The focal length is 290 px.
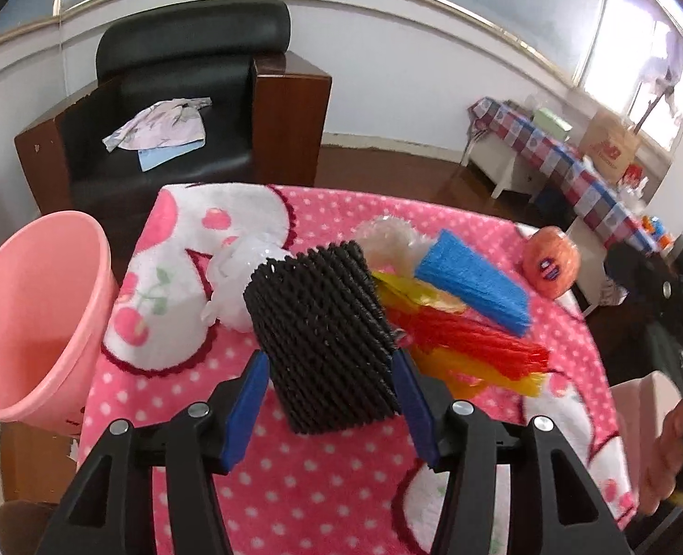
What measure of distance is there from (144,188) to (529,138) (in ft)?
5.462

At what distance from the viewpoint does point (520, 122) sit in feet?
3.807

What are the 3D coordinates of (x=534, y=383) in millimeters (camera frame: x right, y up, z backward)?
(113, -60, -130)

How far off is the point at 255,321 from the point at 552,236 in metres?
0.314

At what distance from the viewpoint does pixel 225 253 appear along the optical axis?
0.173 metres

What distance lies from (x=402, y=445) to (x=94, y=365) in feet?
0.743

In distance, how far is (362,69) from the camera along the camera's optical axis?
1.148 metres

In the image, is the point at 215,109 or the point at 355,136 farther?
the point at 355,136

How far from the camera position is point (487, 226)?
1.089ft

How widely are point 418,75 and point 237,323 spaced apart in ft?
5.245

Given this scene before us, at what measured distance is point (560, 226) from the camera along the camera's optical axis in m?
1.411

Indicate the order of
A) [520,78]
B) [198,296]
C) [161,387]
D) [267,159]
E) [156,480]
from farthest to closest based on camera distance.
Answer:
[520,78]
[267,159]
[198,296]
[161,387]
[156,480]

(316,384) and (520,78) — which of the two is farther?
(520,78)

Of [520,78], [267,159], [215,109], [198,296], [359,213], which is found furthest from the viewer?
[520,78]

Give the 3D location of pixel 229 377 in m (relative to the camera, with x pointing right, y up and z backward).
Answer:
(-0.075, -0.067, -0.173)

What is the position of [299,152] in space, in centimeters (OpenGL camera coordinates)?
(-10.8, 32.7, -68.8)

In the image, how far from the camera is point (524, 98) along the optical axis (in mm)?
1361

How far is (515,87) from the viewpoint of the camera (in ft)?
4.240

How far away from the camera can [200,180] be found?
0.600 meters

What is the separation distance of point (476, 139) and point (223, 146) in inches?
62.61

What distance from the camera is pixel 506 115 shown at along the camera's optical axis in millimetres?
1233

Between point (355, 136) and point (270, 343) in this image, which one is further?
point (355, 136)

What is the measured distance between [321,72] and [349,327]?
70.1 cm
